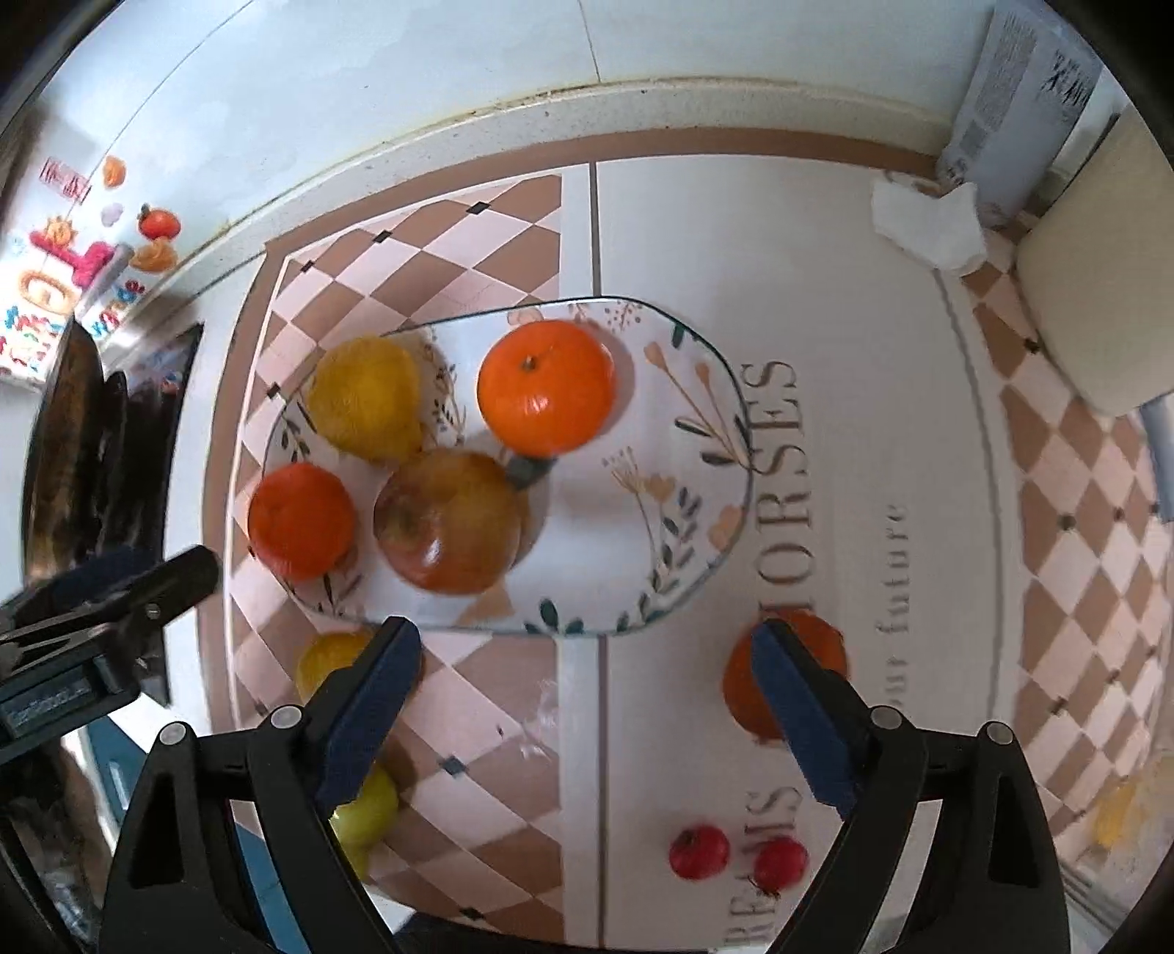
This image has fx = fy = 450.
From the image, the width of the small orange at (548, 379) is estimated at 2.3 in.
